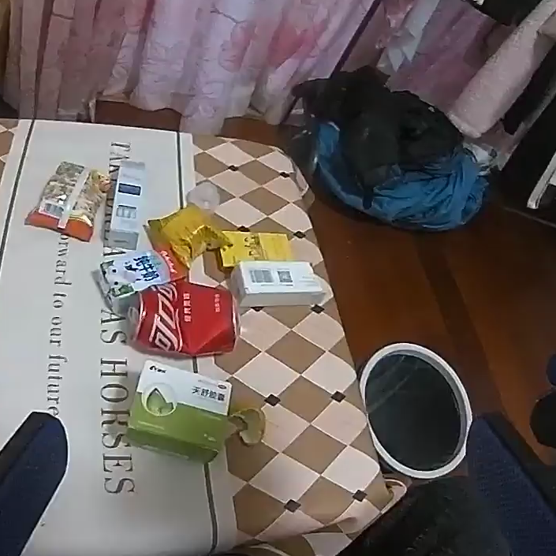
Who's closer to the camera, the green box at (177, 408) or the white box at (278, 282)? green box
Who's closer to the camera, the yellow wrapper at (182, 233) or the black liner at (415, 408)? yellow wrapper
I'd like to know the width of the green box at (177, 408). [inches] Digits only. 3.5
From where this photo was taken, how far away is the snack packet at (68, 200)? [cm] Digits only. 53.0
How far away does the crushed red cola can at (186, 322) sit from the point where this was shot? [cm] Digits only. 48.5
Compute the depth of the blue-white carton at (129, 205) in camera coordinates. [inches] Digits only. 21.9
